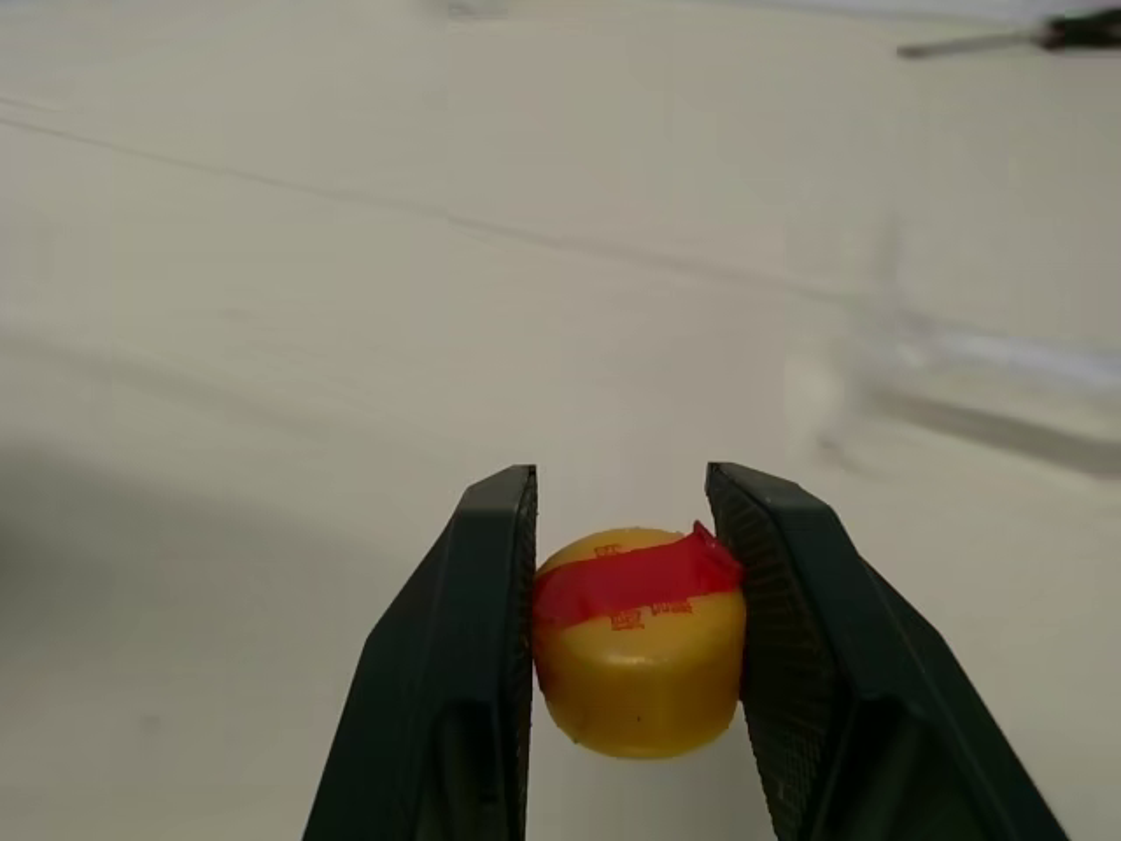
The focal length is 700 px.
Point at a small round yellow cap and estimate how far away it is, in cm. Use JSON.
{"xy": [633, 640], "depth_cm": 7.3}
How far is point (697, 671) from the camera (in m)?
0.073
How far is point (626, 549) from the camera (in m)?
0.083
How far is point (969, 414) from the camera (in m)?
0.214
